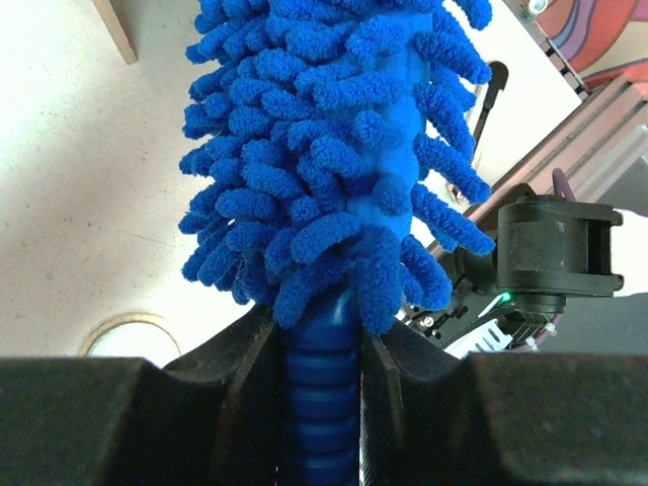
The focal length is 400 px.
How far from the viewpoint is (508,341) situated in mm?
419

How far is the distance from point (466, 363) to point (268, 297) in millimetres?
78

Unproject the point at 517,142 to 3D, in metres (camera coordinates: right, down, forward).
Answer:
(0.219, -0.114, 0.448)

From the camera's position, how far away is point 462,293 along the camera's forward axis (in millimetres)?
399

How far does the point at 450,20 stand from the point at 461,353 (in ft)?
1.18

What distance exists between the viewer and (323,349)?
10.0 centimetres

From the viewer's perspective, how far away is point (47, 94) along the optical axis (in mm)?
355

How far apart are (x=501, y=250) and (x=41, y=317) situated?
1.263 feet

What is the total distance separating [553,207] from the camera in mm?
282

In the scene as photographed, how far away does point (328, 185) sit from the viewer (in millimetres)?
96

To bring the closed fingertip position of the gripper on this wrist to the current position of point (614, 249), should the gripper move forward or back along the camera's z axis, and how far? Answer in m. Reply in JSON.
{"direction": "forward", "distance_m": 0.130}

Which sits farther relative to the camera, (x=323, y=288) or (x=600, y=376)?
(x=323, y=288)

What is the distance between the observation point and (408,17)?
10.0cm

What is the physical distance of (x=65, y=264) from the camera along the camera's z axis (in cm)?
34.3

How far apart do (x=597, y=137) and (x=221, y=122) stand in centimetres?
51.5

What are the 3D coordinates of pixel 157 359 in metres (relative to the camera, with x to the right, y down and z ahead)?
(-0.147, 0.104, 0.349)

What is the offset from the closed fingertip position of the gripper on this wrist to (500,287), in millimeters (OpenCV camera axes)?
(138, 16, 156)

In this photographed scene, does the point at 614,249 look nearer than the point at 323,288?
No

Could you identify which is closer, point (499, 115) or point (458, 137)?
point (458, 137)

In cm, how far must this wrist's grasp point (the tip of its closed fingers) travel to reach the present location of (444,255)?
28.3

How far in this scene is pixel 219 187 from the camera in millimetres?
110

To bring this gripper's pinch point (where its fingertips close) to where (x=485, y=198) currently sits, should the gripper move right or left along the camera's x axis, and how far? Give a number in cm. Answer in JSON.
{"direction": "right", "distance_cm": 4.3}

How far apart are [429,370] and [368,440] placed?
0.04 metres

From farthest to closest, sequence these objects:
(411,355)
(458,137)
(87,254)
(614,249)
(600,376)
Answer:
(87,254) → (614,249) → (458,137) → (411,355) → (600,376)

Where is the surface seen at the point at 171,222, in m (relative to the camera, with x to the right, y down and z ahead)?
(-0.140, -0.019, 0.365)

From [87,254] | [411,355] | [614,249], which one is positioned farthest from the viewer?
[87,254]

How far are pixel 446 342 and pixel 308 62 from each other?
0.35m
